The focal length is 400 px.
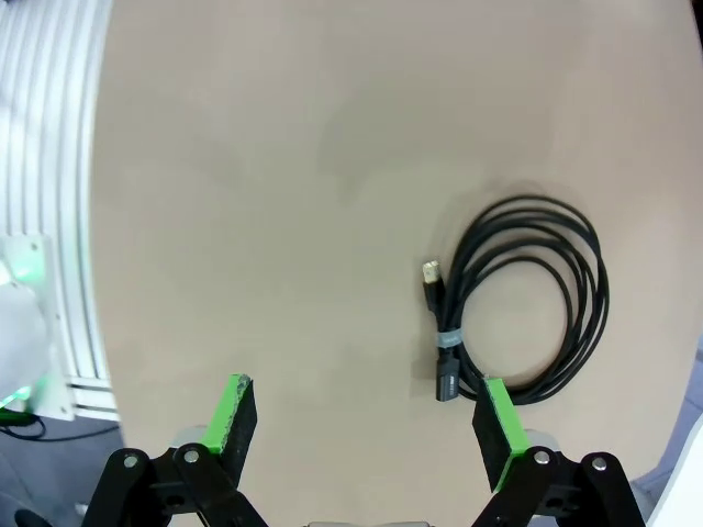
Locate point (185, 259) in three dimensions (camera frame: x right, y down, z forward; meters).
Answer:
(-0.114, -0.008, 0.255)

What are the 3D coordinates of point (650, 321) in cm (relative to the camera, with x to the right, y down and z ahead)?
(29.4, 4.8, 31.1)

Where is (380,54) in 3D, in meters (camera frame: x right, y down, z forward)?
(0.019, -0.150, 0.245)

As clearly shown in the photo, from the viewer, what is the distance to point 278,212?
0.841 ft

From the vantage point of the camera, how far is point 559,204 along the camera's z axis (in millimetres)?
268

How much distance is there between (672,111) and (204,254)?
1.448ft

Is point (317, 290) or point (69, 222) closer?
point (317, 290)

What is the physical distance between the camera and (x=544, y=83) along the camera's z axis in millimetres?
259

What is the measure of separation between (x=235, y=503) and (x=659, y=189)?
399 mm

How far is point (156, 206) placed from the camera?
246mm

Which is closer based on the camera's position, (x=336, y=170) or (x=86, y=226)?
(x=336, y=170)

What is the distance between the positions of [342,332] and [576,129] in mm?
243

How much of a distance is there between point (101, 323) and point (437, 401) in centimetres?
25.7

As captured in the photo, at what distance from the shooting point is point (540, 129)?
0.869ft

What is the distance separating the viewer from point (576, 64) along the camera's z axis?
0.848ft

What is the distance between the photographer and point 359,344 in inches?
10.98

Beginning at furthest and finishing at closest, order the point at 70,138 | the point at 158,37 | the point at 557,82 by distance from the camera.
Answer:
the point at 70,138
the point at 557,82
the point at 158,37

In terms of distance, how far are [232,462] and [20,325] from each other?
16.60 inches

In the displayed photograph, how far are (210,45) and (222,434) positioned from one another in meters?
0.25

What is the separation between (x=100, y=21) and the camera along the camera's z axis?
33.2 centimetres

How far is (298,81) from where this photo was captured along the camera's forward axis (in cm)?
24.2

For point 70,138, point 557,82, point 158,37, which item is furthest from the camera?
point 70,138
